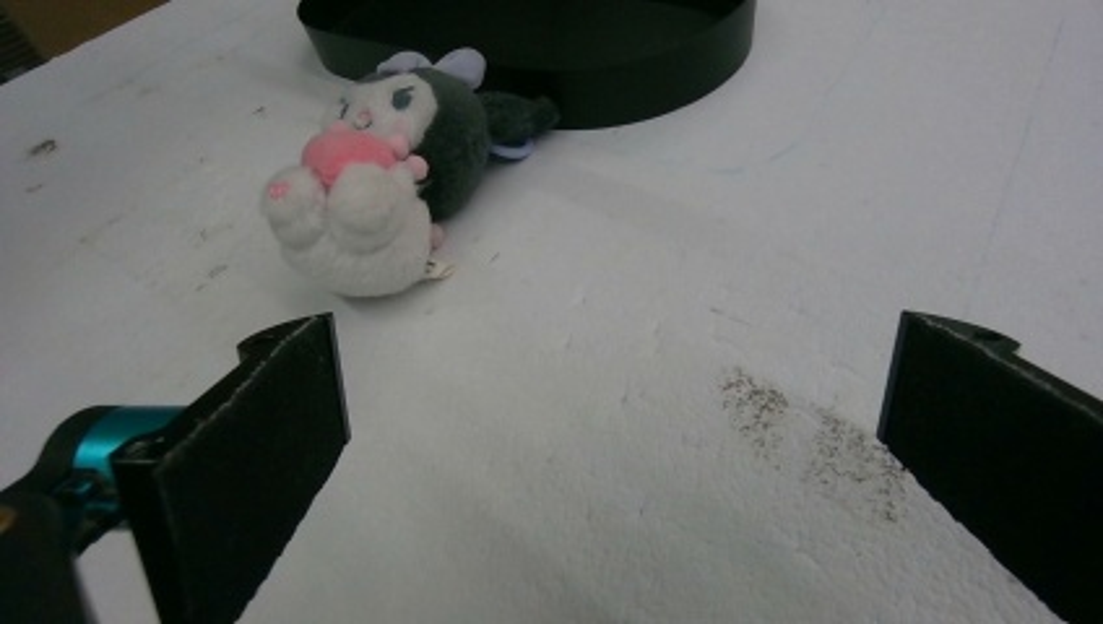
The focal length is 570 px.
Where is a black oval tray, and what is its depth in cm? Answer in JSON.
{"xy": [615, 45], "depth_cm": 30.7}
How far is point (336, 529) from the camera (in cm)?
15.8
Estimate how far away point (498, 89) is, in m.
0.26
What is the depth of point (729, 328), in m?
0.18
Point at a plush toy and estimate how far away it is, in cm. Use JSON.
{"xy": [383, 178], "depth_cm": 17.9}
